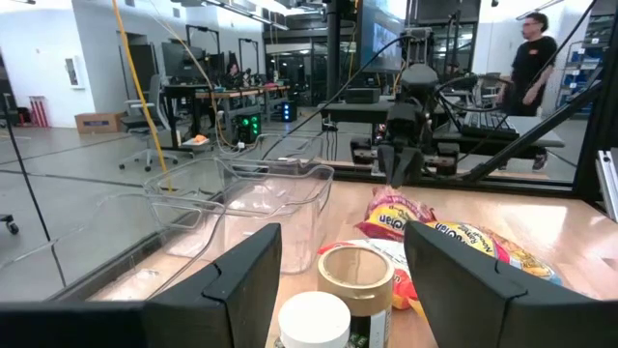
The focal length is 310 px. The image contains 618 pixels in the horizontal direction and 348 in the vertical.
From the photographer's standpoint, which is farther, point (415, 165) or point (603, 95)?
point (603, 95)

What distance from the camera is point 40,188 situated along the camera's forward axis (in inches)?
127.50

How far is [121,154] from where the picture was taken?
4.411 metres

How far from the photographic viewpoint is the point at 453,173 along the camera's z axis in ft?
1.769

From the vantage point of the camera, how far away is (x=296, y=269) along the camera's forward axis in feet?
1.365

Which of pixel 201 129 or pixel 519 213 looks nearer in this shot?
pixel 519 213

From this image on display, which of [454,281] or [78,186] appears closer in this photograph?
[454,281]

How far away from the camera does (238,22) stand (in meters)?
4.957

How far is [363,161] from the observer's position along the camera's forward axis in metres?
0.607

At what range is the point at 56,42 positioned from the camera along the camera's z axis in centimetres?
515.2

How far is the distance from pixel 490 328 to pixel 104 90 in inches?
269.11

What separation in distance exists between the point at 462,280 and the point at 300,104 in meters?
5.086

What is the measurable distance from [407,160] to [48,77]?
696.2cm

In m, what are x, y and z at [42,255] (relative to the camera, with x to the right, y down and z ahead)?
(-1.776, 0.519, 2.045)

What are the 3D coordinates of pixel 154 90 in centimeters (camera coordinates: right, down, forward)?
(-177.4, -97.5, 349.8)

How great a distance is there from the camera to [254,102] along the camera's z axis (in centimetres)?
510.0

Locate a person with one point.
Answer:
(531,48)

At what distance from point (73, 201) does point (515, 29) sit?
5499 mm
